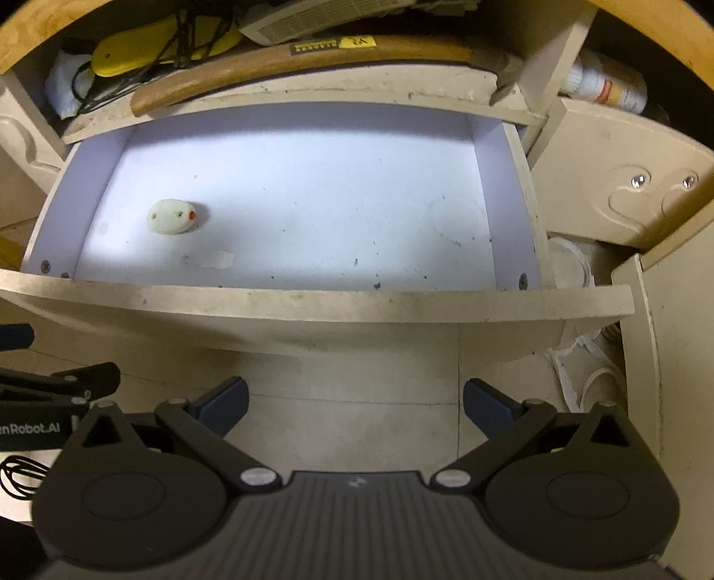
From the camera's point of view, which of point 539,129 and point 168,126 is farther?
point 168,126

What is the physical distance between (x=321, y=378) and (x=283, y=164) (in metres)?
0.211

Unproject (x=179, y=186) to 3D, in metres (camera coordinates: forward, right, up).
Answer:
(0.282, -0.172, 0.112)

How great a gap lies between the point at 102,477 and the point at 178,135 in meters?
0.373

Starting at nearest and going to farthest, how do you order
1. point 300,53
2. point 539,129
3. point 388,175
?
point 300,53 → point 539,129 → point 388,175

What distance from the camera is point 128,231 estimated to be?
10.50 inches

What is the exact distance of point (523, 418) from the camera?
76 mm

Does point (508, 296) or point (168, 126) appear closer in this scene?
point (508, 296)

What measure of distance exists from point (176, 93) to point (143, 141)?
0.165 metres

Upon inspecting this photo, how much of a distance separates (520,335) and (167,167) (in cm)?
35.3

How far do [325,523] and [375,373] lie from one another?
288 mm

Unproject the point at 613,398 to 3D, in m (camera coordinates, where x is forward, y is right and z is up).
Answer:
(0.307, 0.323, -0.122)

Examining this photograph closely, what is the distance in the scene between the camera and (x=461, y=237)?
0.868ft

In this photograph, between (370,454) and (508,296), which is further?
(370,454)

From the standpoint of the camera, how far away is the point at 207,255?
0.847ft

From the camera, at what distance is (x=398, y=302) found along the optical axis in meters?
0.152

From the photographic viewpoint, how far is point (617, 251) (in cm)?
36.5

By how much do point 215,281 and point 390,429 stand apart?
21.3cm

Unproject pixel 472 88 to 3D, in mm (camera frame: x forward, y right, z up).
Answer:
(211, 94, 168)

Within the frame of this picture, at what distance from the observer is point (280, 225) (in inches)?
10.51

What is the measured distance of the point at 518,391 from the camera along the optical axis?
12.68 inches

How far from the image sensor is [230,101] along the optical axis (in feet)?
0.695

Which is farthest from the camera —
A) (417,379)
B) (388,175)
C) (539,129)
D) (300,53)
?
(417,379)
